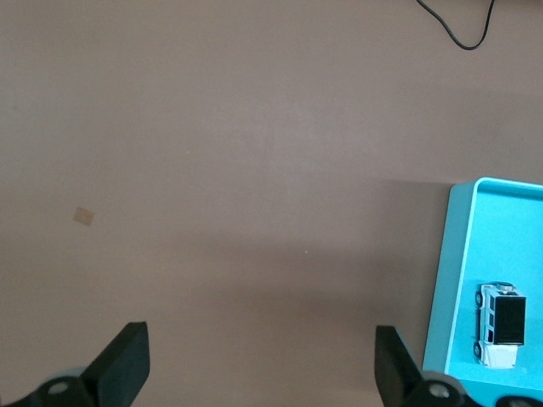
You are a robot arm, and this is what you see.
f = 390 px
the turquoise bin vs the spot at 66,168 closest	turquoise bin
